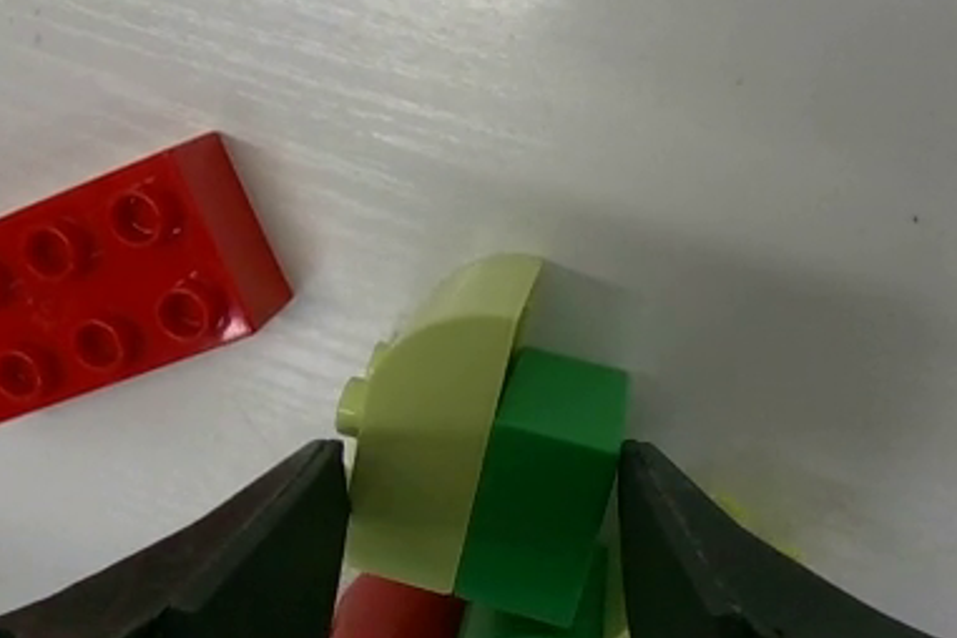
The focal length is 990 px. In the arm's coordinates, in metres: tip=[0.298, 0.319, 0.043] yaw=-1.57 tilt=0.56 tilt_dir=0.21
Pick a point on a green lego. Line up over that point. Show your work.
Green lego: pixel (548, 478)
Where the gripper would land: (478, 466)
Gap right in the picture ≈ 0.011 m
Gap up in the picture ≈ 0.000 m
Picture right, in the arm's axes = (cos(yaw), sin(yaw)) = (cos(-1.57), sin(-1.57)) = (0.001, -1.000)
Picture up, in the arm's axes = (-sin(yaw), cos(yaw)) = (1.000, 0.001)
Move = gap right * picture right + gap up * picture up = 0.011 * (0.001, -1.000) + 0.000 * (1.000, 0.001) = (0.000, -0.011) m
Goal = tip + move = (0.298, 0.319) + (0.000, -0.011) = (0.298, 0.308) m
Distance to move = sqrt(0.000^2 + (-0.011)^2) = 0.011 m
Lined up before the move (within 0.02 m)? 0.011 < 0.02, so yes
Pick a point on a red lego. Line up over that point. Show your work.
Red lego: pixel (139, 270)
Where the gripper would land: (478, 466)
Gap right in the picture ≈ -0.054 m
Gap up in the picture ≈ 0.027 m
Picture right, in the arm's axes = (cos(yaw), sin(yaw)) = (cos(-1.57), sin(-1.57)) = (0.001, -1.000)
Picture up, in the arm's axes = (-sin(yaw), cos(yaw)) = (1.000, 0.001)
Move = gap right * picture right + gap up * picture up = -0.054 * (0.001, -1.000) + 0.027 * (1.000, 0.001) = (0.027, 0.054) m
Goal = tip + move = (0.298, 0.319) + (0.027, 0.054) = (0.325, 0.373) m
Distance to move = sqrt(0.027^2 + 0.054^2) = 0.060 m
Lined up before the move (within 0.02 m)? 0.060 >= 0.02, so no
